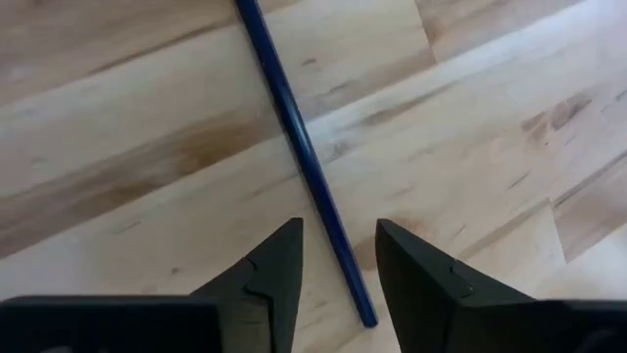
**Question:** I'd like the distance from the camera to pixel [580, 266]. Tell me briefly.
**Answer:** That's 186 mm.

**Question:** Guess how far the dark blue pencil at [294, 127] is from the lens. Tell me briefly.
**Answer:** Depth: 125 mm.

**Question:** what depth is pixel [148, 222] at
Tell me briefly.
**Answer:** 114 mm.

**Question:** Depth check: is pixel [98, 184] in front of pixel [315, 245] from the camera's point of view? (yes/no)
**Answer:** Yes

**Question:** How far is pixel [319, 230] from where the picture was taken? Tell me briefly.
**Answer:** Roughly 134 mm.

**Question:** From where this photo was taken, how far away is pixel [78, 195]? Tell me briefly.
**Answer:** 107 mm or so.

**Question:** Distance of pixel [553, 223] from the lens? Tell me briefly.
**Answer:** The camera is 176 mm from pixel [553, 223].

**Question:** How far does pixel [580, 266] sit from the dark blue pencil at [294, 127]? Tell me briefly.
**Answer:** 190 mm

